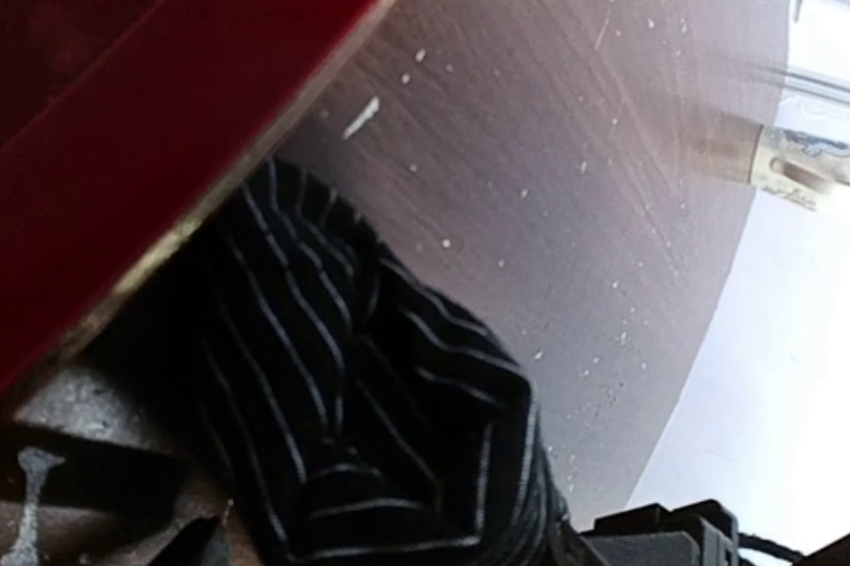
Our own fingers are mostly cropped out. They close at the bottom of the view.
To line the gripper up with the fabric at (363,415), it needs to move 0.3 centimeters left.
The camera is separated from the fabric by 8.3 centimeters.
